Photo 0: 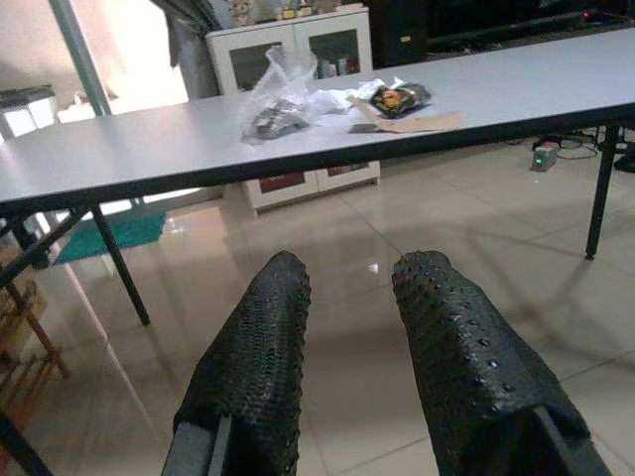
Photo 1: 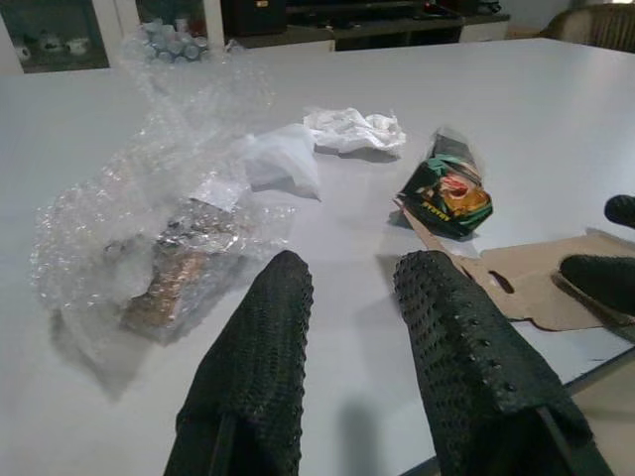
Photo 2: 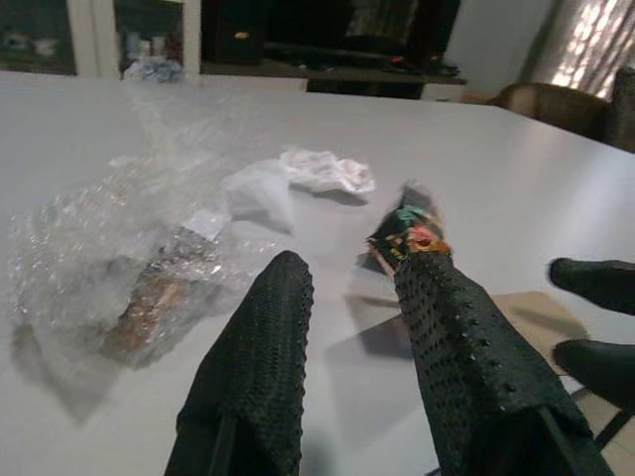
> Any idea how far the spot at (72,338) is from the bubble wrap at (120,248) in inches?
1.8 in
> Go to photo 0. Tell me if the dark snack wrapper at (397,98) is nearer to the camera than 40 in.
Yes
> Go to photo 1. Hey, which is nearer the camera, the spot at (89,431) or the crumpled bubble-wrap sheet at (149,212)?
The spot at (89,431)
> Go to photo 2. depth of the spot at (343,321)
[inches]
9.0 in
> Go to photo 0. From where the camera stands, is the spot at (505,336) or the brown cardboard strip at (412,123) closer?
The spot at (505,336)
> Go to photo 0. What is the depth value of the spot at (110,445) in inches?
36.0 in
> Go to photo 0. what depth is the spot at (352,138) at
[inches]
19.2 in
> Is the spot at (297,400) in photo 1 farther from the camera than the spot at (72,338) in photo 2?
No
